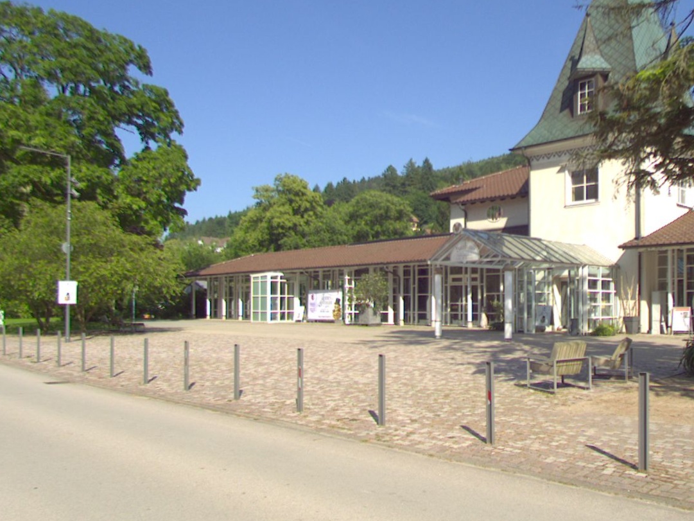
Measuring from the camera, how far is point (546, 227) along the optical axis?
89.1 ft

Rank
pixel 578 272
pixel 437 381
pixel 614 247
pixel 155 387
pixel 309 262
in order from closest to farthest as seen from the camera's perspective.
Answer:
pixel 437 381 → pixel 155 387 → pixel 578 272 → pixel 614 247 → pixel 309 262

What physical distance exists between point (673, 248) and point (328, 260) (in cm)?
2194

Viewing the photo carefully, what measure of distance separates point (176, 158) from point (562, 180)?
28317mm

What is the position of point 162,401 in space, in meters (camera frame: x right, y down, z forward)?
(-3.04, 2.30, 11.13)

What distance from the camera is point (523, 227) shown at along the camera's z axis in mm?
33067

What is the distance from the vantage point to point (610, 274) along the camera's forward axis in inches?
972

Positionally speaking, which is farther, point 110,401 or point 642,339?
point 642,339

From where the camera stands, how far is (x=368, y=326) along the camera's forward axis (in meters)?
33.0

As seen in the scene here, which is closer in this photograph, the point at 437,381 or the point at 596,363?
the point at 596,363

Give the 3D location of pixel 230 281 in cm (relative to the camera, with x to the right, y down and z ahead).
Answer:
(-863, 155, 5028)

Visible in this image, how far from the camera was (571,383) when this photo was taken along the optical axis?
10364mm

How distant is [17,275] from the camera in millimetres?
31021

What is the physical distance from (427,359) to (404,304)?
1995cm

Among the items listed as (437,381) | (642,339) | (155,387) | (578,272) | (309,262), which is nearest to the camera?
(437,381)

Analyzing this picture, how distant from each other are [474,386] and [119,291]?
69.3 ft

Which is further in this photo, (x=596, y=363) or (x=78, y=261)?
(x=78, y=261)

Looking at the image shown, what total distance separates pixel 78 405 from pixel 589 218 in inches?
827

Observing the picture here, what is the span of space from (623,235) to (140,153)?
36921 millimetres

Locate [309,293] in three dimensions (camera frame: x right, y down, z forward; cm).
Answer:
(-223, 205, 4029)

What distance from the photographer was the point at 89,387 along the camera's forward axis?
1364cm

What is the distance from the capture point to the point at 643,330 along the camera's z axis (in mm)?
23451

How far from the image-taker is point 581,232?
25.8 meters
